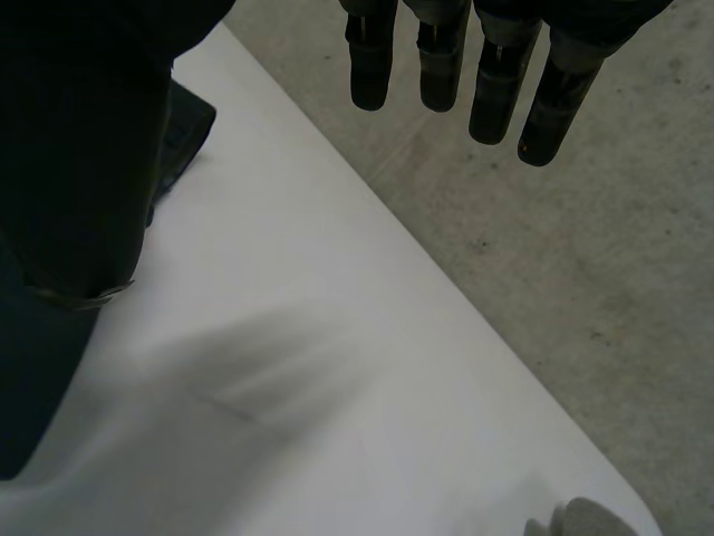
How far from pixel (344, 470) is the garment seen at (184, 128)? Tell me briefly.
The garment seen at (184, 128) and pixel (344, 470) sit about 28.5 cm from each other.
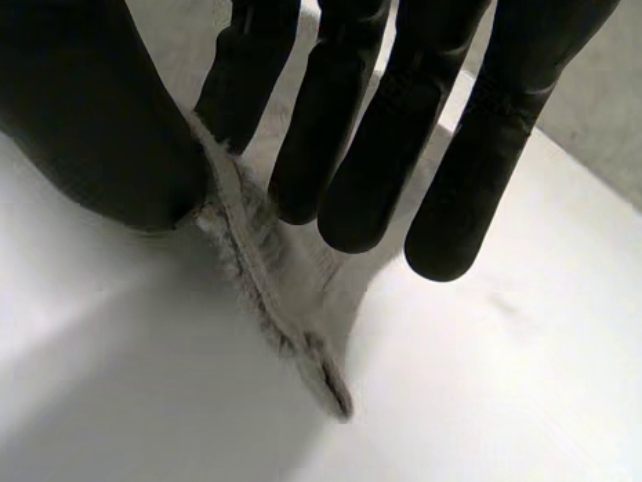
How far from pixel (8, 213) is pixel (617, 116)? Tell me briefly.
Pixel (617, 116) and pixel (8, 213) sit about 62.5 cm from each other.
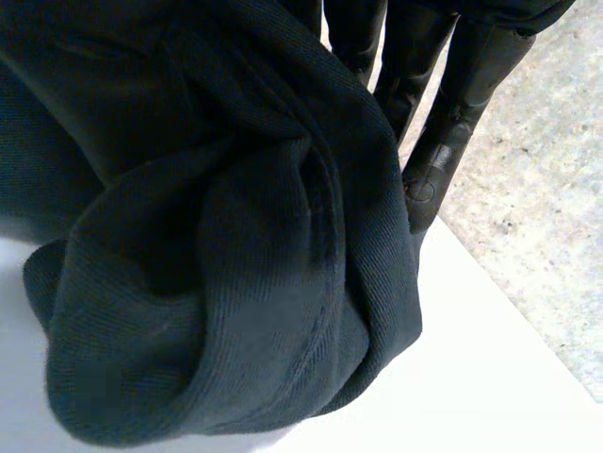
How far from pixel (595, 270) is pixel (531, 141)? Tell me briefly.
Pixel (531, 141) and pixel (595, 270) sit about 21.1 cm from each other.
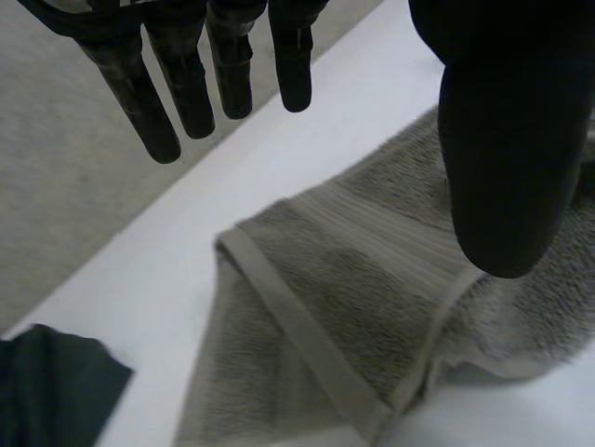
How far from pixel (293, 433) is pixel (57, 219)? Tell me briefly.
Pixel (57, 219) and pixel (293, 433) sit about 54.9 cm from each other.
